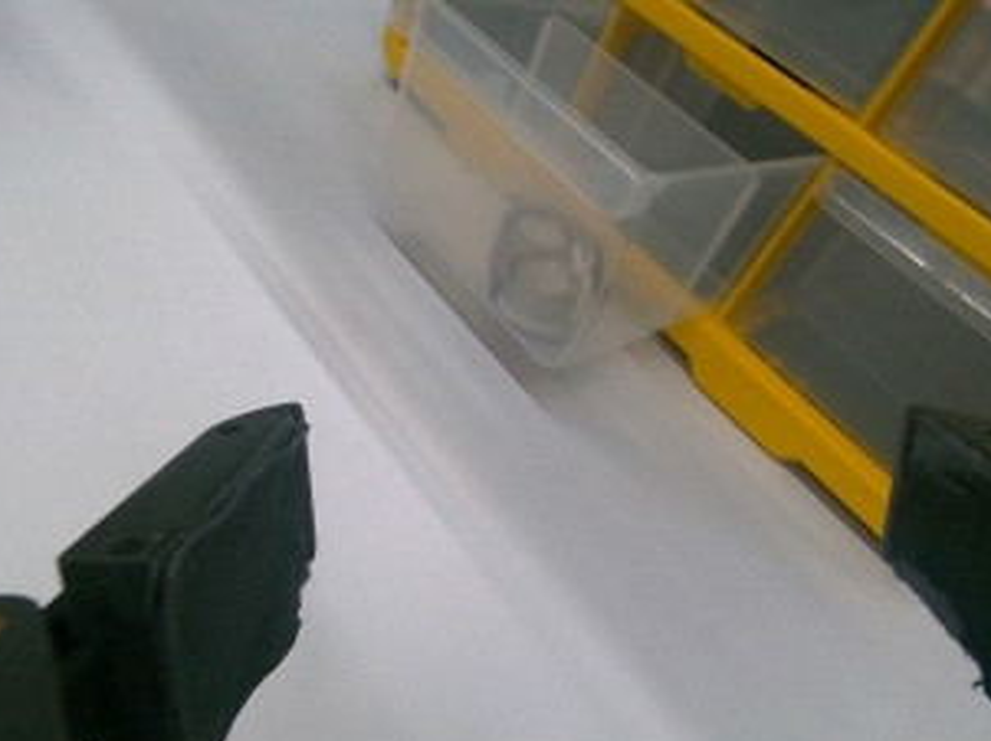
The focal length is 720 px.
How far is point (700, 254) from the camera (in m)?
0.25
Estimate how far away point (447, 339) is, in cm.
27.2
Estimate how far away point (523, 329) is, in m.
0.25
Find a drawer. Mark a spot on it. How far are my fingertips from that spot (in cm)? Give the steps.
Where the fingertips would meet: at (593, 434), depth ~ 11.2 cm
Drawer: at (877, 319), depth ~ 26.8 cm
Ahead = object depth - fingertip depth = 26.8 - 11.2 = 15.6 cm
Right of the fingertips ~ 12.0 cm
Down from the fingertips ~ -3.4 cm
Total distance = sqrt(ahead**2 + right**2 + down**2) = sqrt(15.6**2 + 12.0**2 + (-3.4)**2) = 20.0 cm
